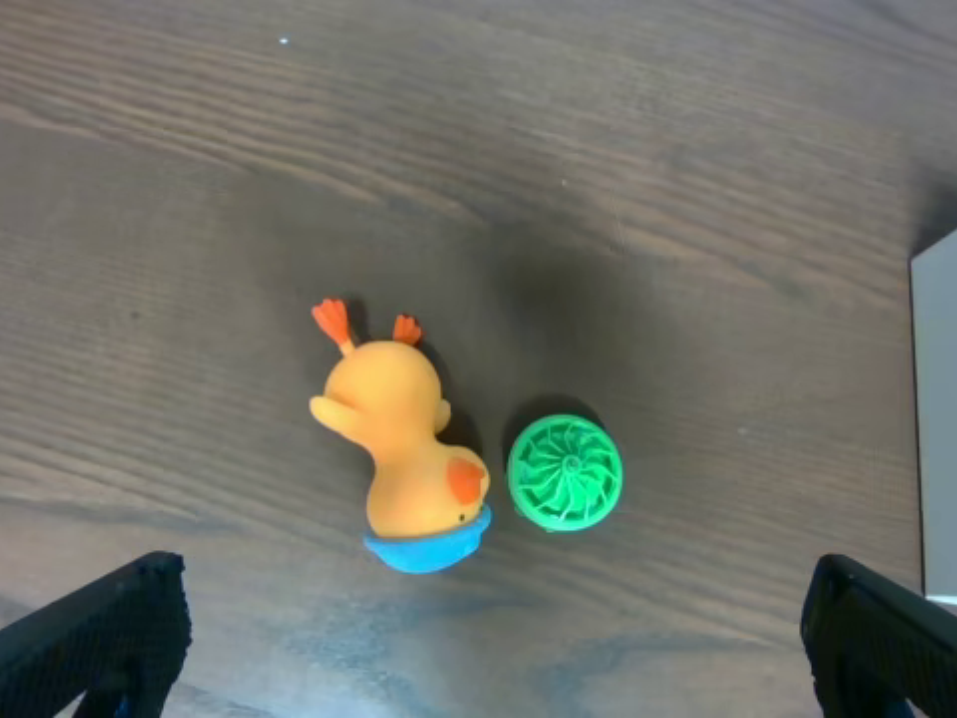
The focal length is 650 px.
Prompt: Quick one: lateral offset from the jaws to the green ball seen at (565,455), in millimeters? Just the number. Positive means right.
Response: 35

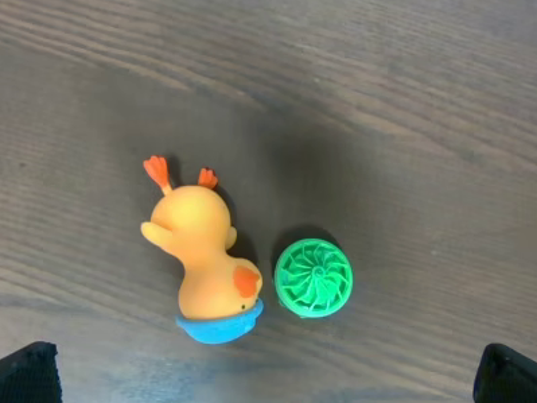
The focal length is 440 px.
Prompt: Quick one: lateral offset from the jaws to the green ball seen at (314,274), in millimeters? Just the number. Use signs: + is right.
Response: 34

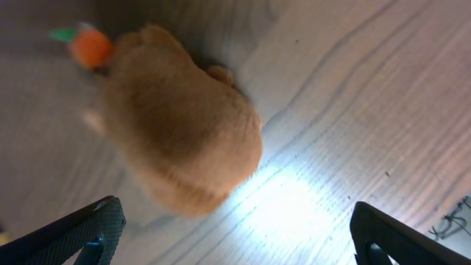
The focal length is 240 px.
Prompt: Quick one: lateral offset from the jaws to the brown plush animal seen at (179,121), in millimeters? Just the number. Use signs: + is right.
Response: -30

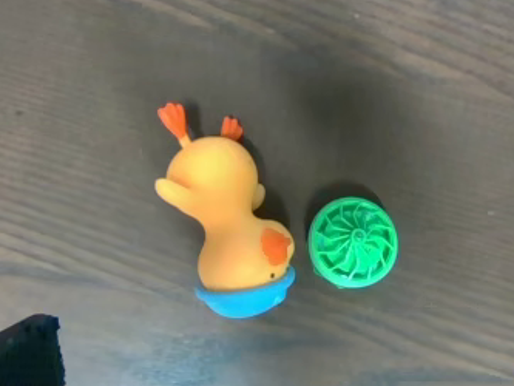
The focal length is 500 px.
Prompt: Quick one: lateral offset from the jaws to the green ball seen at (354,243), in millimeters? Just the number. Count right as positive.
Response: 34

